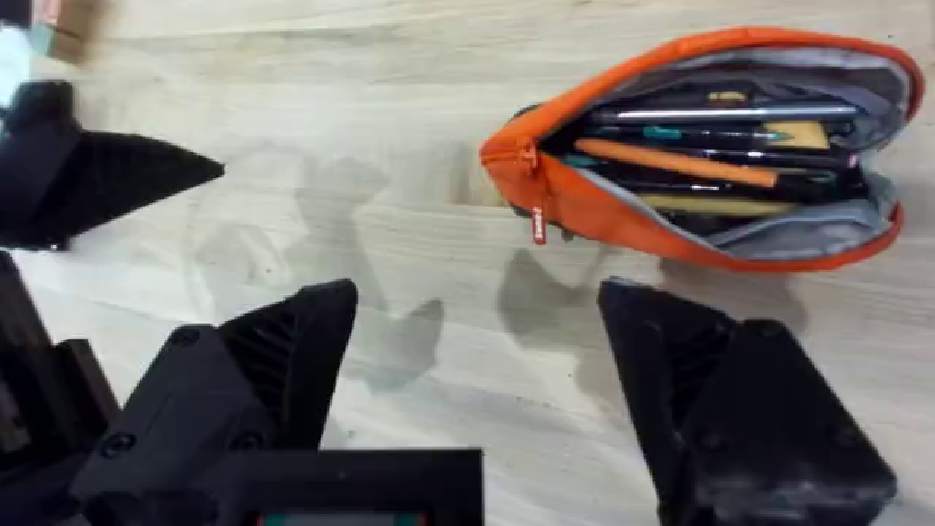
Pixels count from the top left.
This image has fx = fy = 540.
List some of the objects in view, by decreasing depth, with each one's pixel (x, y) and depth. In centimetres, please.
1. orange pen: [601, 148]; 32.5 cm
2. yellow pencil: [722, 206]; 30.8 cm
3. black pen: [737, 136]; 30.5 cm
4. wooden block: [813, 135]; 29.5 cm
5. orange pencil case: [522, 159]; 29.1 cm
6. silver pen: [818, 111]; 29.0 cm
7. black pen: [810, 186]; 28.8 cm
8. black pen: [843, 162]; 28.4 cm

